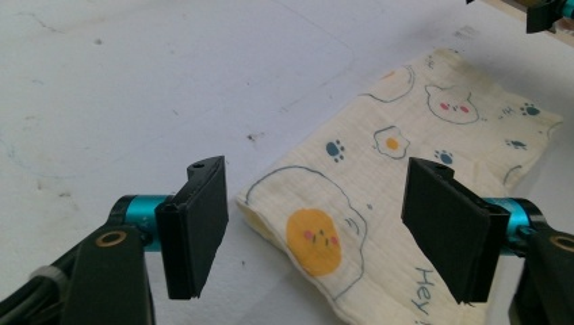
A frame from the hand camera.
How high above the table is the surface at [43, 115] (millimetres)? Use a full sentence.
Relative to the table, the height of the surface at [43, 115] is 0 mm.
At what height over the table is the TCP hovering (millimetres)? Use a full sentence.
To bring its tips level with the table, the hand must descend 69 mm.
